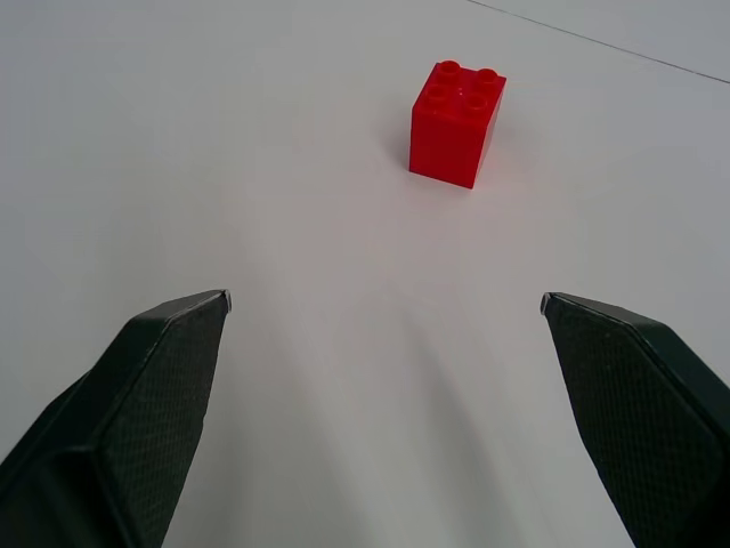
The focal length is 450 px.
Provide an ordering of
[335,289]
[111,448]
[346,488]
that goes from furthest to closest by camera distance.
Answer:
[335,289] > [346,488] > [111,448]

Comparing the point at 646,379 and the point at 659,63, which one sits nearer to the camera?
the point at 646,379

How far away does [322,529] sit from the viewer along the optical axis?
12.8 centimetres

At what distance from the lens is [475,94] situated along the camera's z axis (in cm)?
17.2

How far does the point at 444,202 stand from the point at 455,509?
11.8 cm

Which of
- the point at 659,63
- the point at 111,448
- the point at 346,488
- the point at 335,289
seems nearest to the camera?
the point at 111,448

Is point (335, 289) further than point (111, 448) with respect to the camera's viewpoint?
Yes

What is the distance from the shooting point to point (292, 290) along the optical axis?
172 millimetres

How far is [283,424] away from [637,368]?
10.7 cm

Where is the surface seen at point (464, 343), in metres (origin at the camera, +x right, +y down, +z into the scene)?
(0.037, 0.024, 0.156)

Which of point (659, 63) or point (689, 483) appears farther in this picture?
point (659, 63)

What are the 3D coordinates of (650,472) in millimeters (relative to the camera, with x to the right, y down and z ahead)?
(42, 29, 65)

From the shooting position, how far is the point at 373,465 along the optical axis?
13.7cm

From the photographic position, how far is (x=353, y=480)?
0.135 metres

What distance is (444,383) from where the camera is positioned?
0.490 ft

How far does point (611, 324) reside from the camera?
0.074m

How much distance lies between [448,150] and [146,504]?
0.527 feet

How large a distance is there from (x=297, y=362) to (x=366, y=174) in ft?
0.301

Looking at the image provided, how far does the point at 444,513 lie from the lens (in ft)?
0.425

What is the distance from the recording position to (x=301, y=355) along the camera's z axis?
0.516 feet

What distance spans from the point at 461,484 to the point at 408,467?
0.016 meters

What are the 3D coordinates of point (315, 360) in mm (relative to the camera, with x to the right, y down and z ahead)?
(-15, 30, 156)

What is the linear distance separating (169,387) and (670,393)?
2.86 inches
